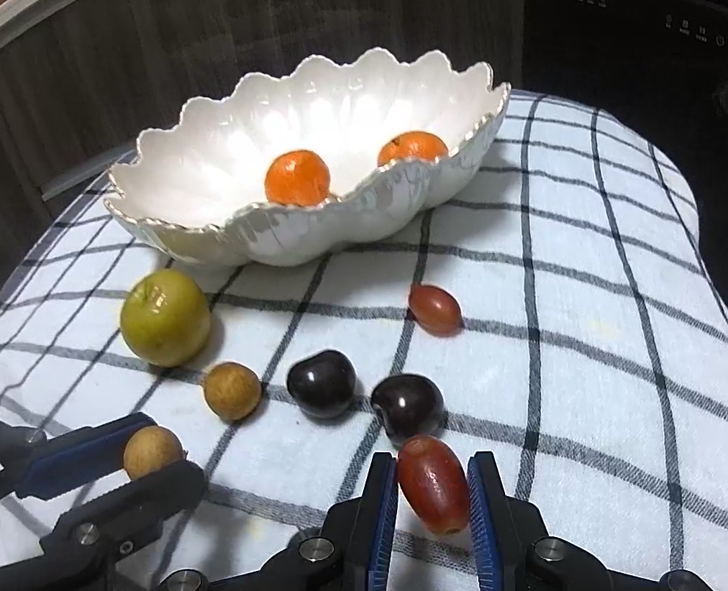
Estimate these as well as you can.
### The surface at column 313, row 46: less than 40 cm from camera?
no

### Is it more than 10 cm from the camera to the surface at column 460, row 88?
yes

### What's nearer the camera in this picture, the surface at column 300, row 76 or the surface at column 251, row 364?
It looks like the surface at column 251, row 364 is nearer.

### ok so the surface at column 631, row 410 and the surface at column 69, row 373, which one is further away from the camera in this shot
That would be the surface at column 69, row 373.

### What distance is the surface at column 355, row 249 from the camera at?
26.3 cm or so.

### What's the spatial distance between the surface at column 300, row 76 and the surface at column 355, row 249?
About 23.1 cm.

